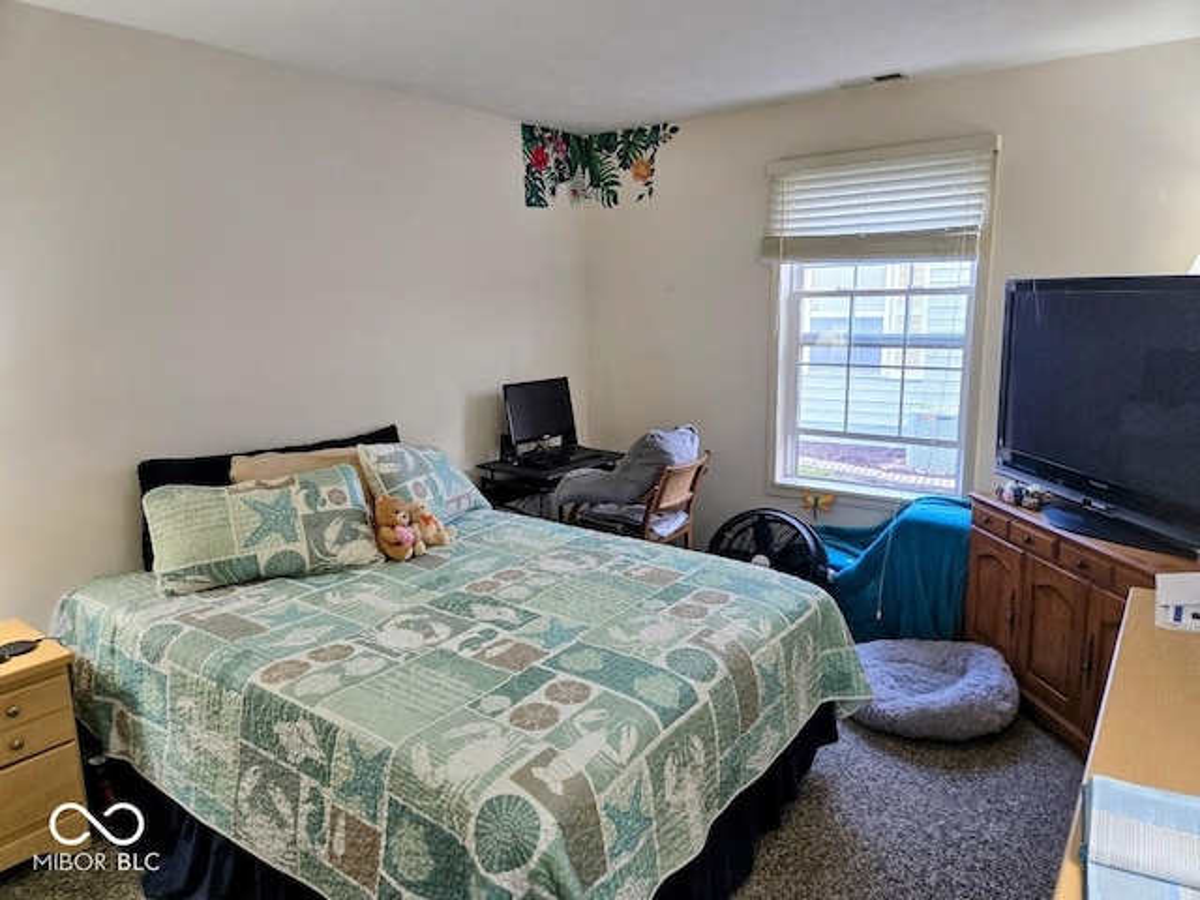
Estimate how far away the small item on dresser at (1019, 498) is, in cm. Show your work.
Edge pixels: (996, 488), (1048, 501)
True size: about 20.1 cm
Apparent size = sqrt((1048 - 996)^2 + (501 - 488)^2) = 54 px
Focal length: about 790 px
Distance = focal length * true size / apparent size = 790 * 20.1 / 54 = 294.1 cm
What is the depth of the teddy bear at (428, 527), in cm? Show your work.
Edge pixels: (409, 505), (450, 542)
True size: about 20.7 cm
Apparent size = sqrt((450 - 409)^2 + (542 - 505)^2) = 55 px
Distance = focal length * true size / apparent size = 790 * 20.7 / 55 = 297.3 cm
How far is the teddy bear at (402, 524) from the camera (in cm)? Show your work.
Edge pixels: (398, 497), (398, 562)
True size: about 23.6 cm
Apparent size = 562 - 497 = 65 px
Distance = focal length * true size / apparent size = 790 * 23.6 / 65 = 286.8 cm
